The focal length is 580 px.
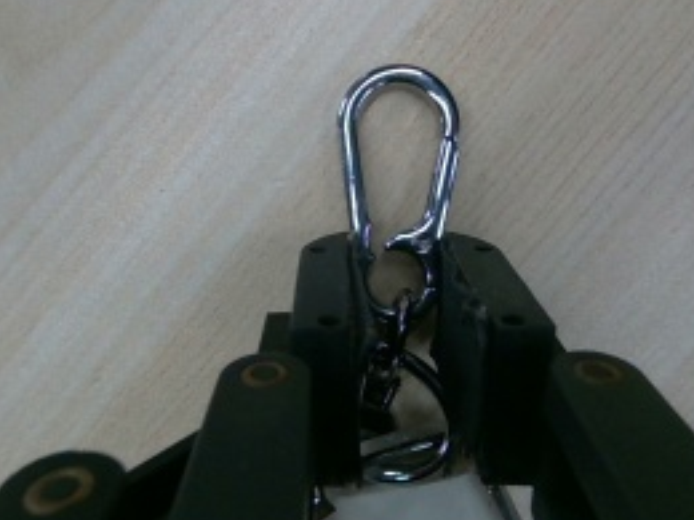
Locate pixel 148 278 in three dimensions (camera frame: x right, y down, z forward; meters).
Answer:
(-0.038, 0.004, 0.112)

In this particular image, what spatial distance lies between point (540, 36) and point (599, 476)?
78mm

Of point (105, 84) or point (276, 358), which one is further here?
point (105, 84)

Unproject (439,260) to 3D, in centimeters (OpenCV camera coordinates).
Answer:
(1.5, 0.0, 9.2)

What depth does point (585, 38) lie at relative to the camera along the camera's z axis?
0.337 feet

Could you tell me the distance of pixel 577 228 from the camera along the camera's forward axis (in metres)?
0.108

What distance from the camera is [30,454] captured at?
118 mm

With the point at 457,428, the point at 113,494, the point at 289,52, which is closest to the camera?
the point at 113,494

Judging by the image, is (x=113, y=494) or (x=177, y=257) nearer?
(x=113, y=494)

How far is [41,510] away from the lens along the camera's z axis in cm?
5.5

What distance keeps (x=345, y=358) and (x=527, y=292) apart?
0.026m

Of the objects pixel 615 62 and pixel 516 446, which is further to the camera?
pixel 615 62

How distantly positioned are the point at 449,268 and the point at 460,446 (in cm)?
2.6

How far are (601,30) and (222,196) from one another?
0.075m

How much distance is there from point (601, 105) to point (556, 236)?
25 millimetres

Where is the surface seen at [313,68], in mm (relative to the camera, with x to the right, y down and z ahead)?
(-6, -35, 105)

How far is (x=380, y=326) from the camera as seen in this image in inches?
3.70

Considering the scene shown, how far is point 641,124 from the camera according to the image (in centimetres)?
10.5

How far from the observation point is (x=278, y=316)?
0.089m

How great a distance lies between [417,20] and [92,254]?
7.5cm

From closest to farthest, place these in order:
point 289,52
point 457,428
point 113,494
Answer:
point 113,494 < point 457,428 < point 289,52

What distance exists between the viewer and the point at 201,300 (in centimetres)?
11.2

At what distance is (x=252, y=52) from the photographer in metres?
0.105
